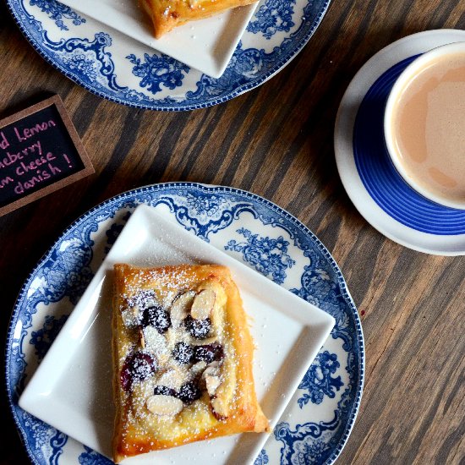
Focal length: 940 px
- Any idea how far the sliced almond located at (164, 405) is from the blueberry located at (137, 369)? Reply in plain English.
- Around 0.025 meters.
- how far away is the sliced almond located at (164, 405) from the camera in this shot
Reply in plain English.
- The camera is 0.514 meters from the sliced almond located at (164, 405).
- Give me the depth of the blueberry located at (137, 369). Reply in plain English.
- I'd say 0.515 meters.
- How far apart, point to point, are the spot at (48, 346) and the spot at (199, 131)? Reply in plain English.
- Close to 0.153 meters.
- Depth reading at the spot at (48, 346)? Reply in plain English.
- I'd say 0.540 meters.
